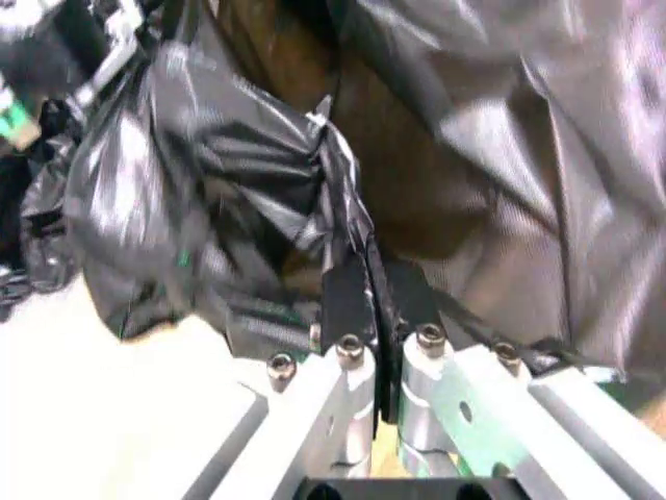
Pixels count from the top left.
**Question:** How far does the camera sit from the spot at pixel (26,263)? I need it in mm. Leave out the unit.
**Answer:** 690

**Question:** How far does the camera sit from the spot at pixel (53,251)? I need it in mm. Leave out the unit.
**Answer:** 682

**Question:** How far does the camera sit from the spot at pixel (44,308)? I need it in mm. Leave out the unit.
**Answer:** 690

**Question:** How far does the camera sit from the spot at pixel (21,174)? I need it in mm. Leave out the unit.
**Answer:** 633

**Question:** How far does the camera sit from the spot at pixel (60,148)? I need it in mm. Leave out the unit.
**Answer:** 631

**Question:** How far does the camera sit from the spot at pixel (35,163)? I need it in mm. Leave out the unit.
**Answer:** 637

